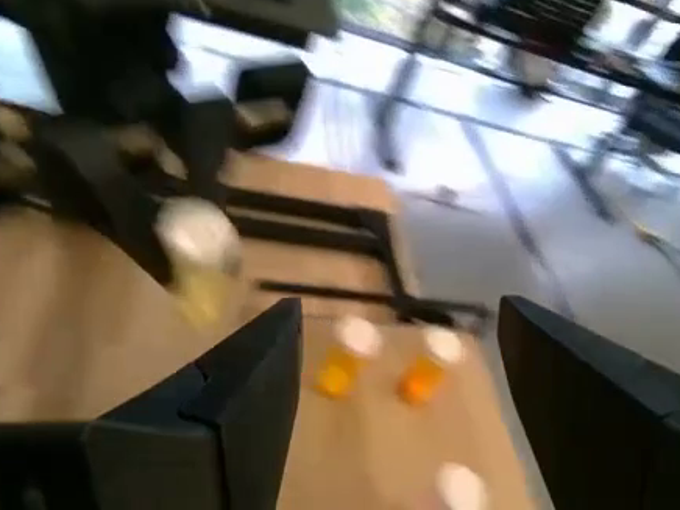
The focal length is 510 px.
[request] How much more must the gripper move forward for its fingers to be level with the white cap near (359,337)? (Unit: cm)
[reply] 17.9
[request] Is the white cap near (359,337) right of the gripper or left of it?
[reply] left
